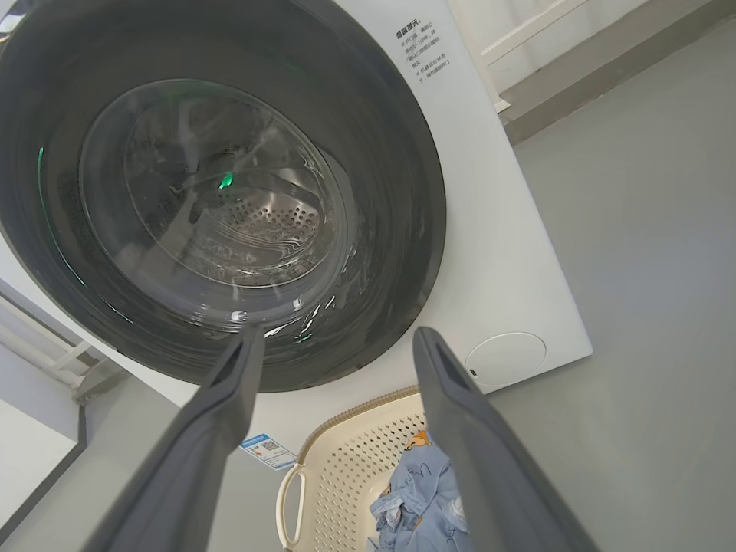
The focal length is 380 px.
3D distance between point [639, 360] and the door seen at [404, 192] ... 39.5 cm
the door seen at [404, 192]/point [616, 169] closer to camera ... the door seen at [404, 192]
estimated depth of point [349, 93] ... 28.4 cm
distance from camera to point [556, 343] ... 50.6 cm
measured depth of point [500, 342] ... 49.7 cm
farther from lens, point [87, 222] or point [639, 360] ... point [639, 360]
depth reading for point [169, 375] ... 47.3 cm
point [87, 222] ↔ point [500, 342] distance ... 50.5 cm
